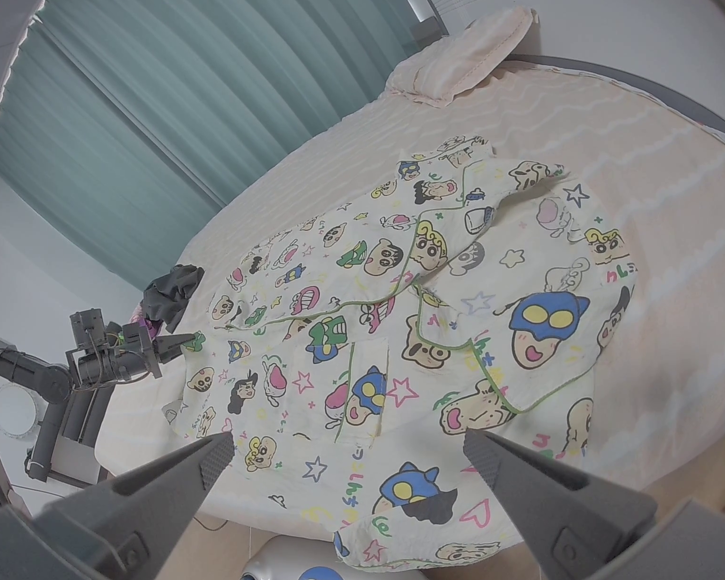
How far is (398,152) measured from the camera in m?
0.470

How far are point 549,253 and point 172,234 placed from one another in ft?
7.523

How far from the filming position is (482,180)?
0.765ft

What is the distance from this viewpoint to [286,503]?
0.536 feet

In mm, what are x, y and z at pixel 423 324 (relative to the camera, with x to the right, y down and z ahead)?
(48, 26, 188)

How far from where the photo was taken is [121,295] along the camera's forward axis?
1.702 m

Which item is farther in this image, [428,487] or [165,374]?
[165,374]

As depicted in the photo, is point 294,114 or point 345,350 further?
point 294,114

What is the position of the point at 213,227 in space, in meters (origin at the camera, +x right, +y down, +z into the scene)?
(-0.807, -0.357, 1.190)

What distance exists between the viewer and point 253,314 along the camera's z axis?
0.375 meters

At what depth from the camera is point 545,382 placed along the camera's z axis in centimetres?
12.5

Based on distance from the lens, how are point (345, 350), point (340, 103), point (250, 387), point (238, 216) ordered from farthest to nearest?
point (340, 103) > point (238, 216) > point (250, 387) > point (345, 350)

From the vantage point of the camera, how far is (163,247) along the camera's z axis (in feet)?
5.573

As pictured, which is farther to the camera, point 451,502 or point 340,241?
point 340,241

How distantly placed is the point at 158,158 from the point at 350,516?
2106 mm

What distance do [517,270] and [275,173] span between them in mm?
1193

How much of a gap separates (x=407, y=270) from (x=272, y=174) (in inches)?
44.89

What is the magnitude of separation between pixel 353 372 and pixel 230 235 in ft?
2.645

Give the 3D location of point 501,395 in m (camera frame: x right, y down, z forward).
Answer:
(0.085, 0.061, 0.129)

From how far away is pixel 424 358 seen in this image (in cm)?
18.1

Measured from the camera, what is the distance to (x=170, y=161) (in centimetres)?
130.8

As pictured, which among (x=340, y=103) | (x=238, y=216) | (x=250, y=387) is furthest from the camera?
(x=340, y=103)
